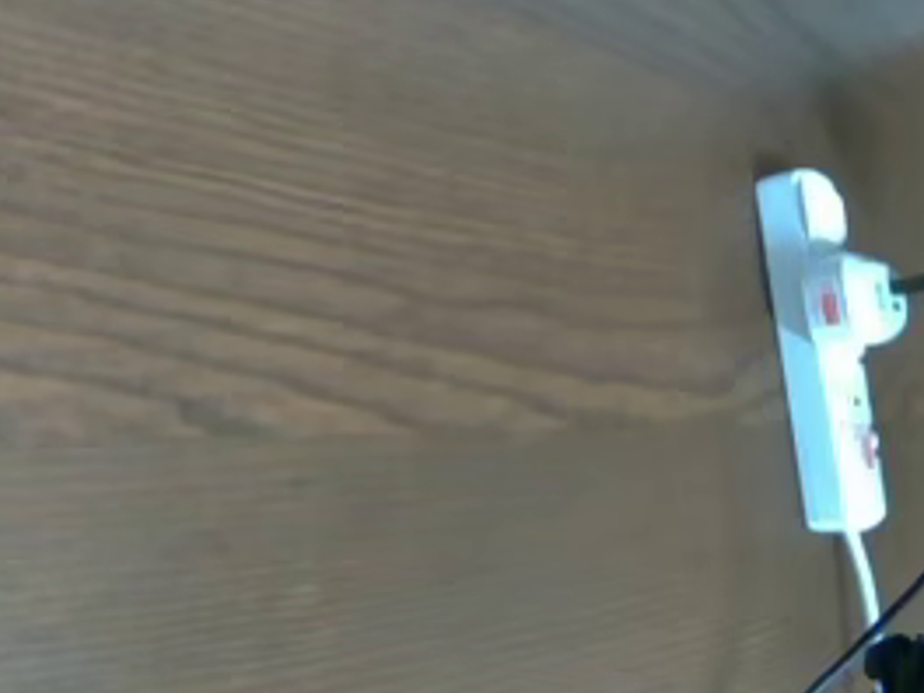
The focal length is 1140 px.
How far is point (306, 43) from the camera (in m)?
0.445
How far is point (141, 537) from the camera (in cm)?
35.6
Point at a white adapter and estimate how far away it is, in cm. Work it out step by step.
Location: (838, 306)
Edge pixels: (817, 174), (874, 527)
Size in pixels = sqrt((874 - 817)^2 + (527 - 174)^2) = 358 px
True size: about 20.4 cm
Distance from the camera = focal length * true size / size in pixels = 1140 * 20.4 / 358 = 65.0 cm
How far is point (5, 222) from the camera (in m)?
0.344
